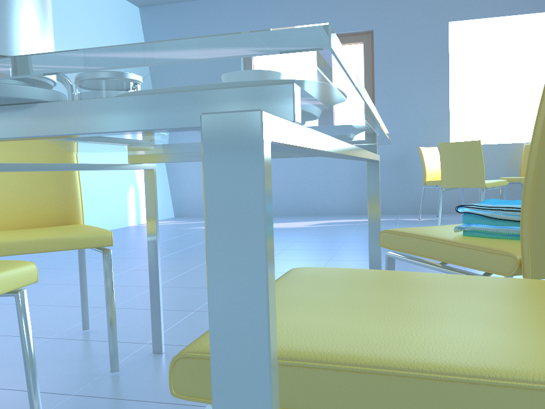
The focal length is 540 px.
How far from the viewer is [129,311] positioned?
2060mm

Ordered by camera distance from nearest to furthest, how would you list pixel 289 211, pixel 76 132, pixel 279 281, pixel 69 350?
pixel 76 132 < pixel 279 281 < pixel 69 350 < pixel 289 211

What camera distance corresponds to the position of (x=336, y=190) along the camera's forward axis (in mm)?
5953

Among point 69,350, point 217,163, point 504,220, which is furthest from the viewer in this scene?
point 69,350

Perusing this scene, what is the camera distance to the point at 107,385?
4.39 feet

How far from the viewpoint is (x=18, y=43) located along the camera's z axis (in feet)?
1.25

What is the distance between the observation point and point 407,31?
5659mm

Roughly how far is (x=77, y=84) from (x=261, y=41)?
0.13m

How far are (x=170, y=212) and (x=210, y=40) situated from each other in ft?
20.4

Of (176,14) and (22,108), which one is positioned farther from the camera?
(176,14)

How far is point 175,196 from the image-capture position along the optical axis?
21.1ft

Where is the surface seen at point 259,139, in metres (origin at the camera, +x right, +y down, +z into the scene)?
(-0.01, -0.03, 0.26)

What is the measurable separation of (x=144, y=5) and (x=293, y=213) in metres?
2.99

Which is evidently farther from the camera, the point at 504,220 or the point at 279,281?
the point at 504,220

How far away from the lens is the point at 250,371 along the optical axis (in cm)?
27

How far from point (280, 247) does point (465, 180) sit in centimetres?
165

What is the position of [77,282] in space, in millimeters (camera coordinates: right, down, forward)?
(-969, 388, 2657)

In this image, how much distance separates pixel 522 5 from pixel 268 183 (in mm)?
6015

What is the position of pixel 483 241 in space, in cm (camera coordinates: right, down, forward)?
(40, 7, 102)

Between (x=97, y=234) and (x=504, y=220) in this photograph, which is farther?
(x=97, y=234)

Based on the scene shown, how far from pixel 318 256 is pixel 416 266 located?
0.61 metres

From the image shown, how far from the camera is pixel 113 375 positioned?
1.41 m

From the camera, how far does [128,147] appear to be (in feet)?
3.48
